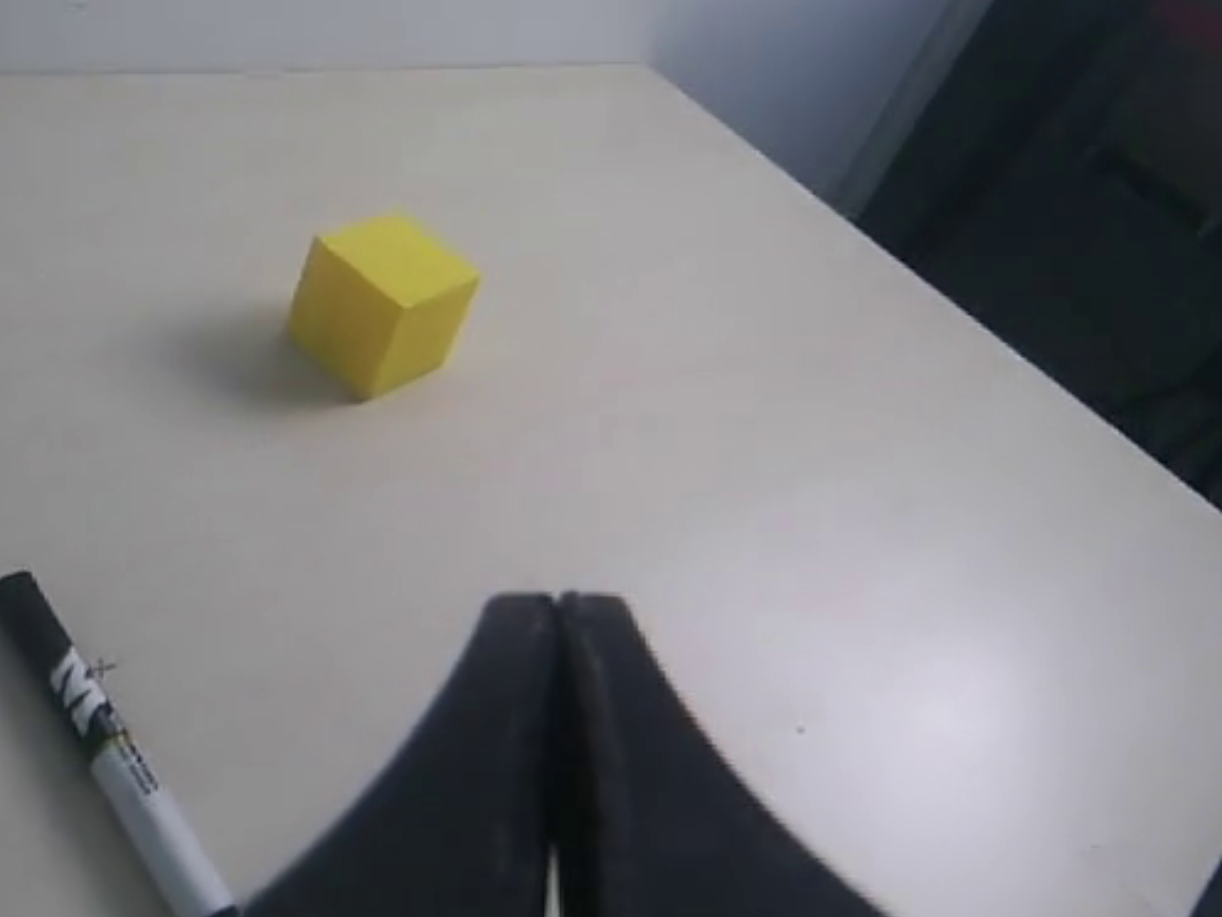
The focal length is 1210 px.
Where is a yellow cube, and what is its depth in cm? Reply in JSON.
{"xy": [383, 304], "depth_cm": 54.2}
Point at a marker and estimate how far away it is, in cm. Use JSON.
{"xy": [107, 748], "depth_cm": 38.2}
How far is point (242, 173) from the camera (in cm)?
68.4
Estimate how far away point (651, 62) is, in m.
1.053
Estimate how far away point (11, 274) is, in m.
0.550
